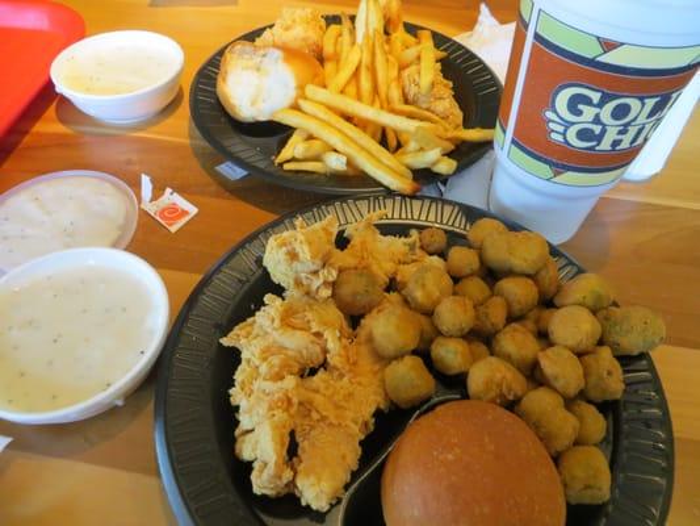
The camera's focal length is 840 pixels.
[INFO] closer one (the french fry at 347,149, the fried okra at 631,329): The fried okra.
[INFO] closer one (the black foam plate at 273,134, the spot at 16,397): The spot at 16,397.
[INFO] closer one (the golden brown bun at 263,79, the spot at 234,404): The spot at 234,404.
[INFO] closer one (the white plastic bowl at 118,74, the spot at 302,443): The spot at 302,443.
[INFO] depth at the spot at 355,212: 52.5 centimeters.
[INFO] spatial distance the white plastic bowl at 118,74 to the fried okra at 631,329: 41.7 centimeters.
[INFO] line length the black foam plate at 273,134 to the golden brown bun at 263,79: 3.9 centimeters.
